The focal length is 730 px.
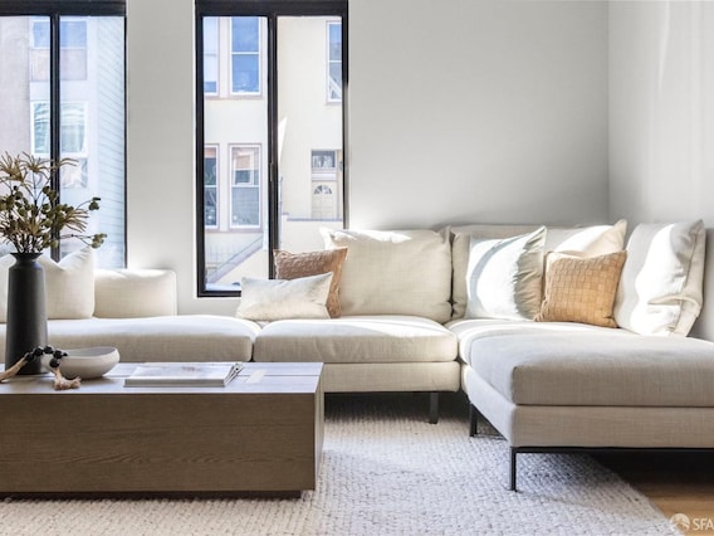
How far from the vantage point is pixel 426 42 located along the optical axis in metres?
4.53

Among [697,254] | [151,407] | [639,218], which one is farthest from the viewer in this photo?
[639,218]

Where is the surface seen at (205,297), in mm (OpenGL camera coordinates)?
(-957, -187, -4611)

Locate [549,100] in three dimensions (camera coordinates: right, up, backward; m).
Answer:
(1.20, 1.04, -4.54)

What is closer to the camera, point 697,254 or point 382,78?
point 697,254

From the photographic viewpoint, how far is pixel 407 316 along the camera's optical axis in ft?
13.2

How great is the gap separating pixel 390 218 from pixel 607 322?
60.5 inches

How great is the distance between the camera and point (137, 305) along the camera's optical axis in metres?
4.15

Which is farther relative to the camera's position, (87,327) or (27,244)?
(87,327)

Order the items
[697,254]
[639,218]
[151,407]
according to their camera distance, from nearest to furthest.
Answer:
[151,407] → [697,254] → [639,218]

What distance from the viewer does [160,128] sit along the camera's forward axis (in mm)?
4511

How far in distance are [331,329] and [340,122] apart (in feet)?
5.81

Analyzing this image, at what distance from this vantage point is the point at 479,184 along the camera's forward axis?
14.9 feet

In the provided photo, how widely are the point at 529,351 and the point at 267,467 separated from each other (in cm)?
96

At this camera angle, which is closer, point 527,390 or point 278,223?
point 527,390

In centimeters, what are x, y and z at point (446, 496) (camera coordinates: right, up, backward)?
(29, -75, -239)

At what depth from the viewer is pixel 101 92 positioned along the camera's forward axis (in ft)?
15.4

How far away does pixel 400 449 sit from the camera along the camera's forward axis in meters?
2.98

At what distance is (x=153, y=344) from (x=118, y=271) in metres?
1.07

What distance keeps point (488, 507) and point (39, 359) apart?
5.30ft

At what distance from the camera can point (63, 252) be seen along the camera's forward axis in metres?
4.71

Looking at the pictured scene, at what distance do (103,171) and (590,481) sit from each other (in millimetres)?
3532

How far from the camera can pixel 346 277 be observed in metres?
4.13
